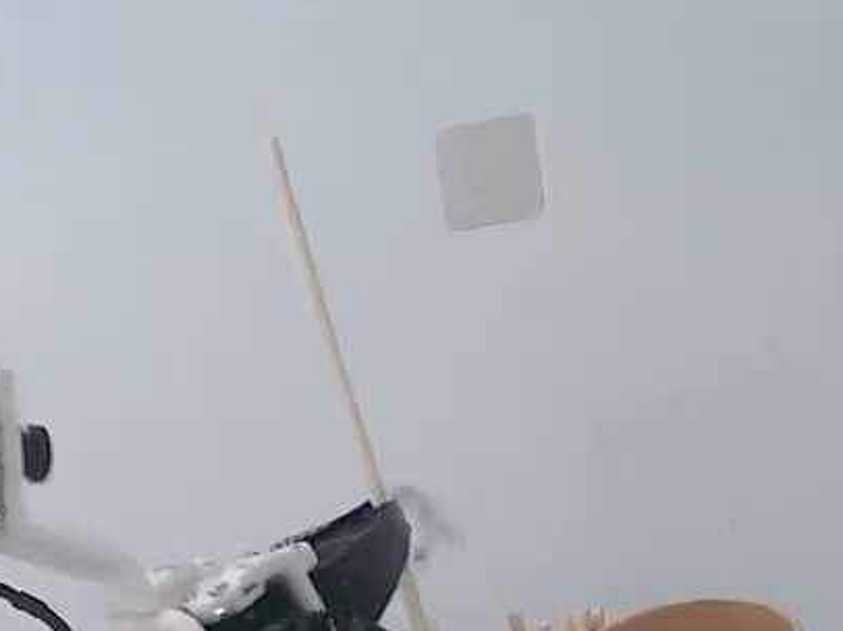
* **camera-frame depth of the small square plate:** 50.9 centimetres
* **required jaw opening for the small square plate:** 5.6 centimetres
